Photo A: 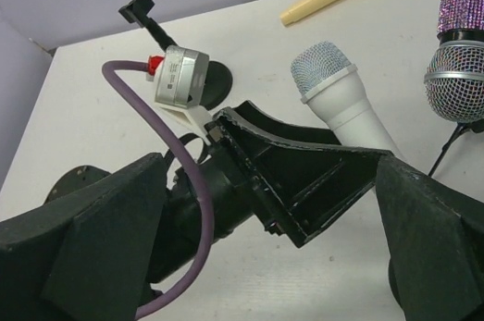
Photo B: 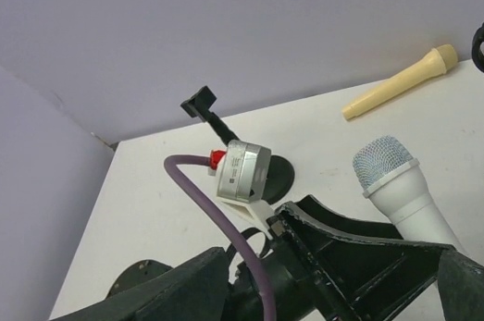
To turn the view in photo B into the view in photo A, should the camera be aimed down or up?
Down.
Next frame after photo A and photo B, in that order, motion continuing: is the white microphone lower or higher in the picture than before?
Lower.
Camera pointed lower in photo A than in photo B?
Yes.
